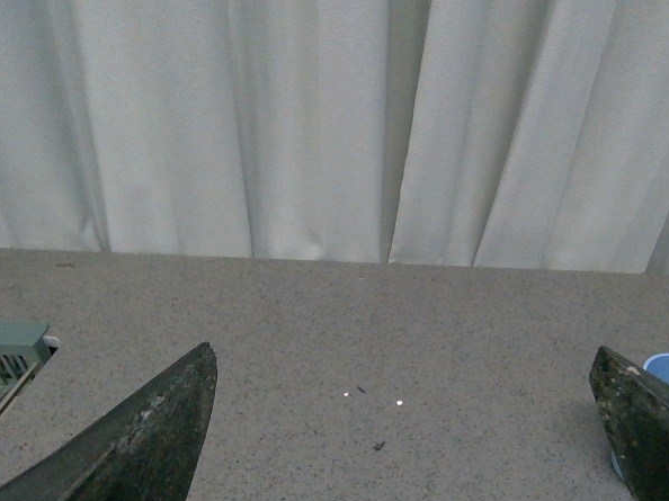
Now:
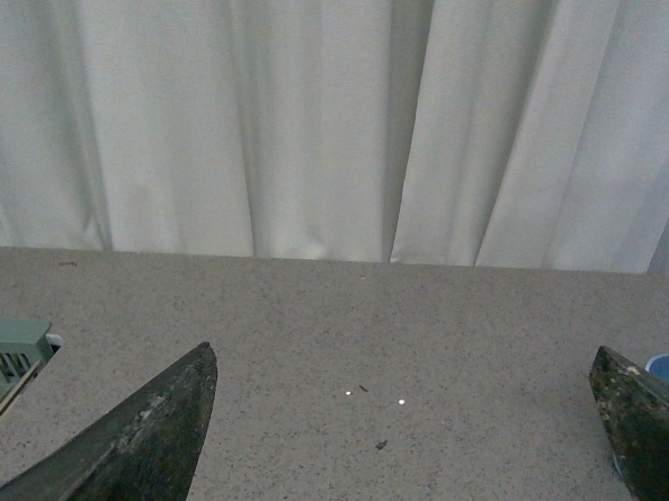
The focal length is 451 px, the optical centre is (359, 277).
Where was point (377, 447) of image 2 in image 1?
[375, 448]
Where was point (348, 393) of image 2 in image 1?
[346, 394]
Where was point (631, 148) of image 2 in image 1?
[629, 147]
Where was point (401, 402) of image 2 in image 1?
[399, 403]
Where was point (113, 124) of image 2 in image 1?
[110, 125]
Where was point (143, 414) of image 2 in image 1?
on the gripper
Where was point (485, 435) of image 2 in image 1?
[484, 435]
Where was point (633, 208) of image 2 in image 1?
[631, 208]
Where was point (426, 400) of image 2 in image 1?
[424, 401]
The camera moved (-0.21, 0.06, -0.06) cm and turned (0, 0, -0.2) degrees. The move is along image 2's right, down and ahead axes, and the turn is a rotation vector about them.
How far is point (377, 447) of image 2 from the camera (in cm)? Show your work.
Same point in image 1: (375, 448)
Lens distortion: small
With the camera's turn undone = (375, 448) rotated by (0, 0, 0.2) degrees = (374, 448)
Disparity in x = 374 - 377 = -3 px, too small to triangulate
Depth by eye ≈ 40.1 cm
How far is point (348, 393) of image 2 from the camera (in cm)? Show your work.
Same point in image 1: (346, 394)
Lens distortion: small
With the camera's turn undone = (346, 394) rotated by (0, 0, 0.2) degrees = (346, 394)
Disparity in x = 346 - 348 = -2 px, too small to triangulate
Depth by eye ≈ 45.1 cm
